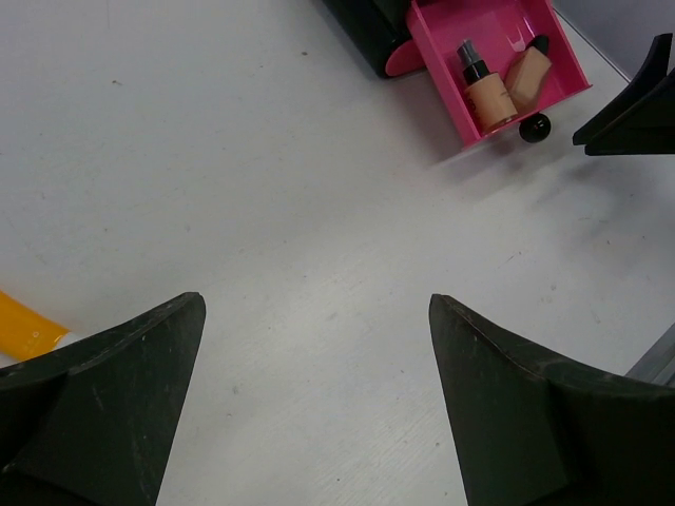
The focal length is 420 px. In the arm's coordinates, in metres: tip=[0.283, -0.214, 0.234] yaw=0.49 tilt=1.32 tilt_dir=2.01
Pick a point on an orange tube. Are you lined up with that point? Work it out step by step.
Orange tube: pixel (29, 336)
Going straight down, the gripper lands at: (272, 383)
Error right in the image ≈ -0.185 m
Error up in the image ≈ 0.025 m
Image right, in the arm's axes = (cos(yaw), sin(yaw)) = (cos(0.49), sin(0.49)) = (0.882, 0.471)
Image up, in the arm's axes = (-sin(yaw), cos(yaw)) = (-0.471, 0.882)
Move = error right × image right + error up × image up = -0.185 × (0.882, 0.471) + 0.025 × (-0.471, 0.882) = (-0.175, -0.065) m
New position = tip + move = (0.283, -0.214) + (-0.175, -0.065) = (0.108, -0.279) m
Length of the move = √((-0.175)² + (-0.065)²) = 0.187 m
Lined up (within 0.02 m)? 0.187 ≥ 0.02, so no
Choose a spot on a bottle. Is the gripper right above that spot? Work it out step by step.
Bottle: pixel (490, 102)
Going straight down, the gripper lands at: (272, 383)
Error right in the image ≈ 0.191 m
Error up in the image ≈ 0.261 m
Image right, in the arm's axes = (cos(yaw), sin(yaw)) = (cos(0.49), sin(0.49)) = (0.882, 0.471)
Image up, in the arm's axes = (-sin(yaw), cos(yaw)) = (-0.471, 0.882)
Move = error right × image right + error up × image up = 0.191 × (0.882, 0.471) + 0.261 × (-0.471, 0.882) = (0.046, 0.320) m
New position = tip + move = (0.283, -0.214) + (0.046, 0.320) = (0.329, 0.106) m
Length of the move = √(0.046² + 0.320²) = 0.323 m
Lined up (within 0.02 m)? 0.323 ≥ 0.02, so no
